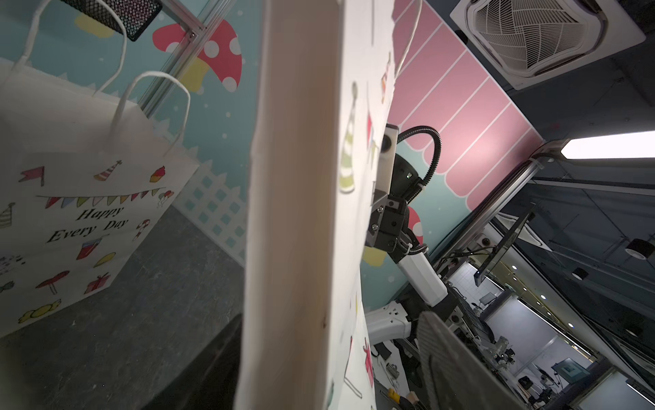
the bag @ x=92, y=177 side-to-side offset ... 249 mm to the left
